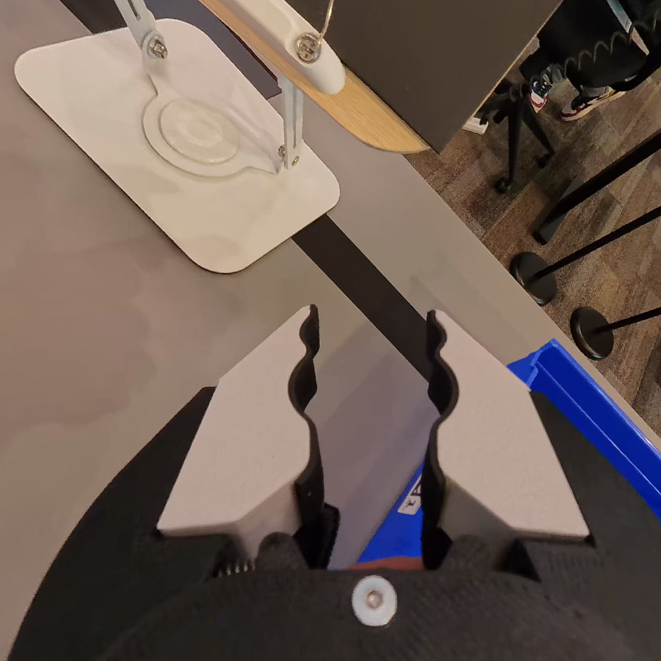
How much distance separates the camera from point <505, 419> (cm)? roughly 7.9 cm
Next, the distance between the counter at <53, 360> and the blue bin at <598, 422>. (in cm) roughly 41.3 cm
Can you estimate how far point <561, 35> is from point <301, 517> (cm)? roughly 153.8 cm
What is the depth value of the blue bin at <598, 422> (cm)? roughly 28.5 cm
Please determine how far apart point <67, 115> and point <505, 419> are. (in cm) roughly 38.3 cm
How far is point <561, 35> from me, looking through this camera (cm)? roughly 107.8 cm
